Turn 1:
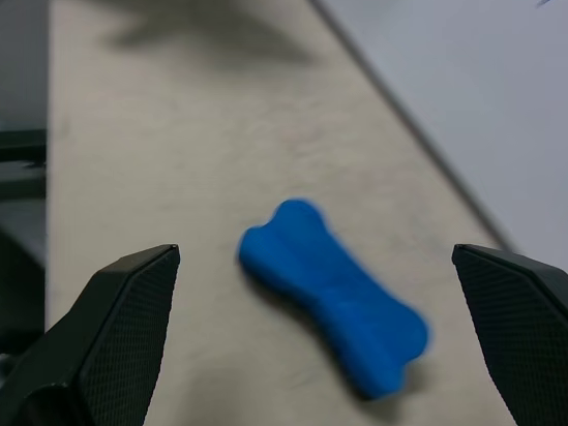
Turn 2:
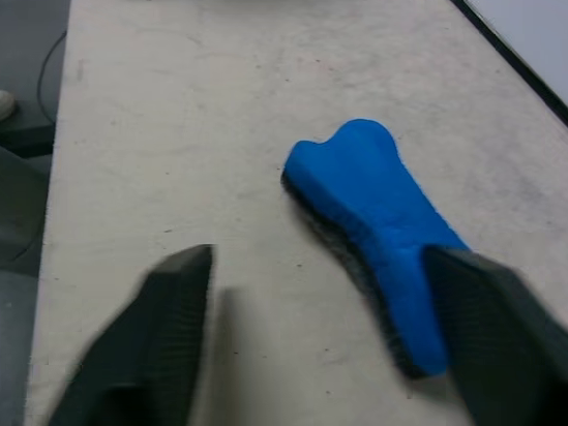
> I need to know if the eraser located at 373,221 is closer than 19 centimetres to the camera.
Yes.
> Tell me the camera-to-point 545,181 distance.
14.3 centimetres.
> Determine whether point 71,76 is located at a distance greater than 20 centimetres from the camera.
No.
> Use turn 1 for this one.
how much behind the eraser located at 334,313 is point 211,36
8.7 centimetres.
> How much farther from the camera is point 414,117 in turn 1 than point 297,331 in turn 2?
11.3 centimetres.
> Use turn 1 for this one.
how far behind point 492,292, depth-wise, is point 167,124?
10.7 centimetres.
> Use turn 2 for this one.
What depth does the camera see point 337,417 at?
10.1 centimetres.
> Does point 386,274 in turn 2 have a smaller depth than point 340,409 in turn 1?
Yes.
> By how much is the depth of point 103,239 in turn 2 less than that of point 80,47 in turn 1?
8.8 centimetres.
